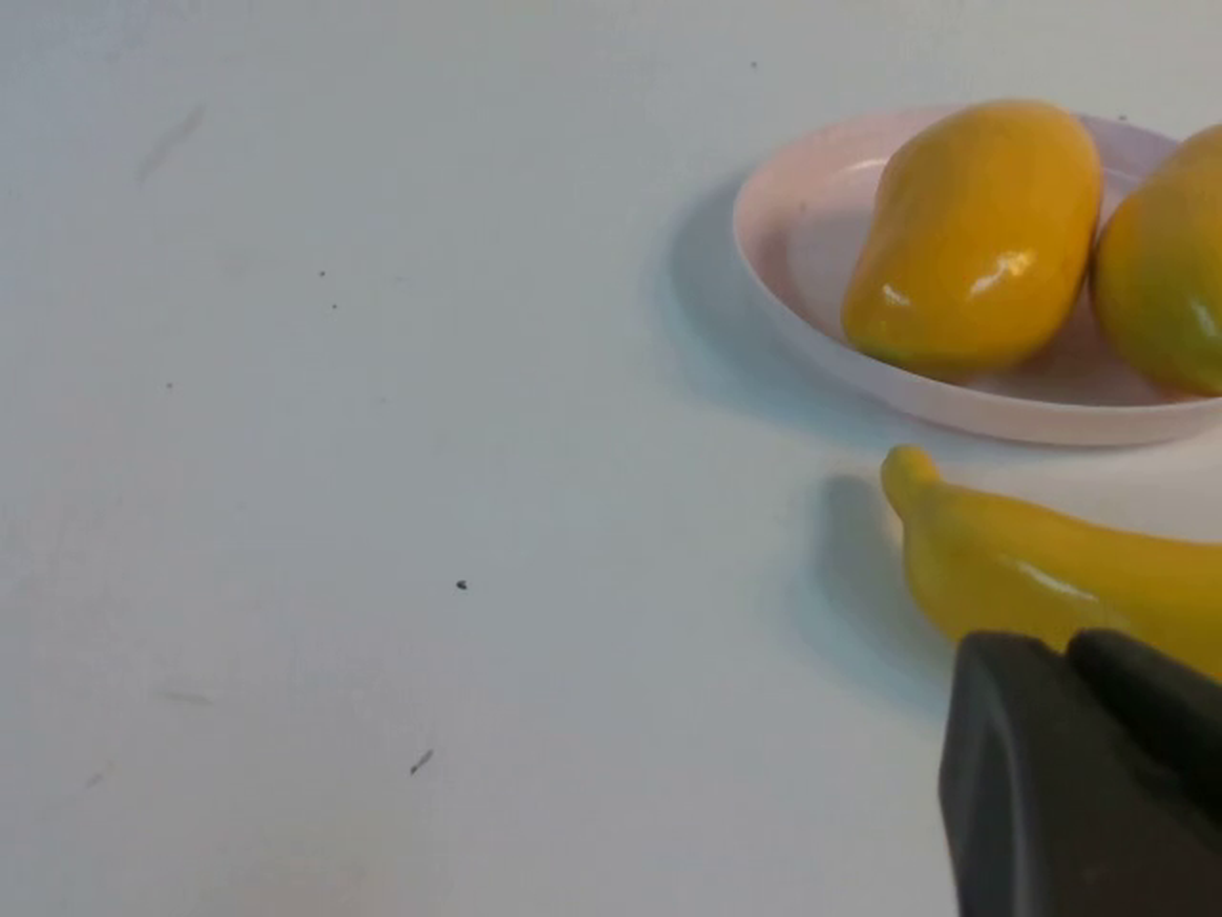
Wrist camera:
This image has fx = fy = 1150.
**Question:** For the shortest reach from an image edge to the mango-like fruit seen at column 969, row 272, should the arm enter from the right or left edge?
**Answer:** right

**Question:** Which side of the image has the pale pink plate seen at column 804, row 205 in it, left or right?
**Answer:** right

